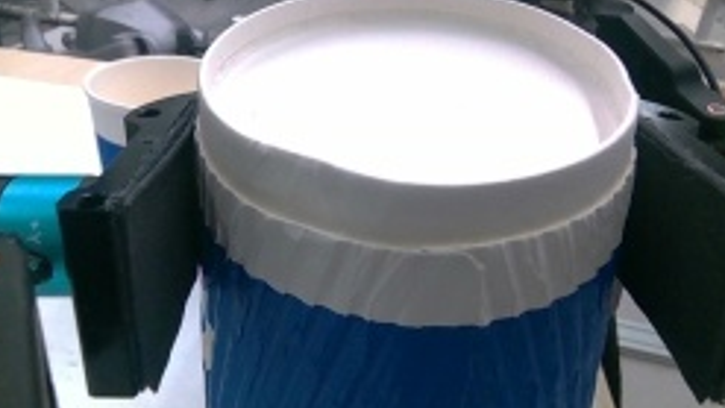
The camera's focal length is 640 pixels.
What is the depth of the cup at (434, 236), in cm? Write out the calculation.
Real size ≈ 5.3 cm
Edges: (212, 236), (620, 236)
Size in the image = 620 - 212 = 408 px
Distance from the camera = focal length * real size / size in the image = 640 * 5.3 / 408 = 8.3 cm
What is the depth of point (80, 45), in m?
2.128
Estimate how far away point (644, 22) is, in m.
0.196
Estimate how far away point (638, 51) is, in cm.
18.9
